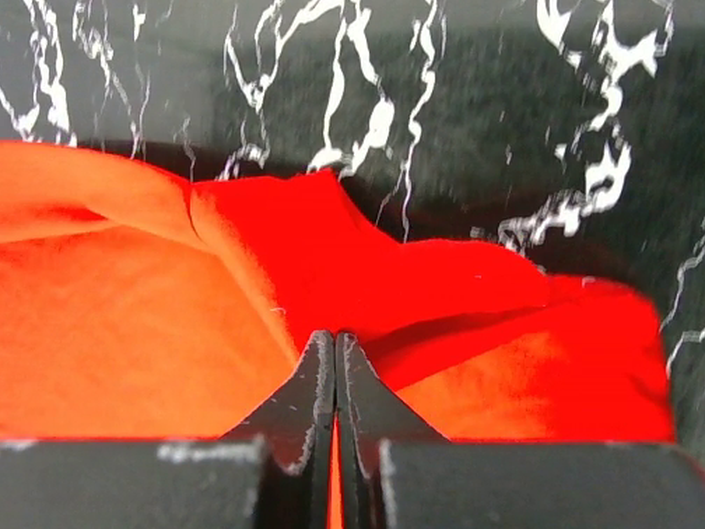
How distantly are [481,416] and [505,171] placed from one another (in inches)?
4.91

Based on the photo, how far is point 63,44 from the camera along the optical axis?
337 mm

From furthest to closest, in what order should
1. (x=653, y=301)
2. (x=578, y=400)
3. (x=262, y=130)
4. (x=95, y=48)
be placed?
(x=95, y=48) → (x=262, y=130) → (x=578, y=400) → (x=653, y=301)

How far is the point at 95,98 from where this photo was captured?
337mm

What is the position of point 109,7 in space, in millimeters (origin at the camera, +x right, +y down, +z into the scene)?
(-143, -151, 318)

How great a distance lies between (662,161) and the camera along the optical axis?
0.753 feet

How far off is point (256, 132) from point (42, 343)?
0.807ft

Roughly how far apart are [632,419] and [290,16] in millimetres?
258

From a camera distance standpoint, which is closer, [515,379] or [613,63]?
[613,63]

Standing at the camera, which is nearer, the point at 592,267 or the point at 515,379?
the point at 592,267

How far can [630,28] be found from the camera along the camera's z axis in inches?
8.83

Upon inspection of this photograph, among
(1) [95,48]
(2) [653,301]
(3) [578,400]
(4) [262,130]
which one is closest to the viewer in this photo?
(2) [653,301]

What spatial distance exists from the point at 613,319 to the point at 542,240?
0.155 ft

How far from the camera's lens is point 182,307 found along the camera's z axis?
1.130 feet

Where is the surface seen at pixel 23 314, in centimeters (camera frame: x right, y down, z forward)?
(-24.9, 3.7, 40.5)

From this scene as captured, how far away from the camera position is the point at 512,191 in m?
0.255

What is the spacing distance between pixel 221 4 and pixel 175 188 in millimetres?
101

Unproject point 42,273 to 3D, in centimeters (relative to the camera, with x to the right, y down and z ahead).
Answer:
(-22.2, 0.7, 38.5)

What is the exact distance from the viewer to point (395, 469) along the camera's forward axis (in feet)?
0.111

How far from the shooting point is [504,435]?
11.06 inches

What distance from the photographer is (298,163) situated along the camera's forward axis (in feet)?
0.962

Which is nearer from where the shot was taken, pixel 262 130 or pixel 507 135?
pixel 507 135

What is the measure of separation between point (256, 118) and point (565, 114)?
156mm
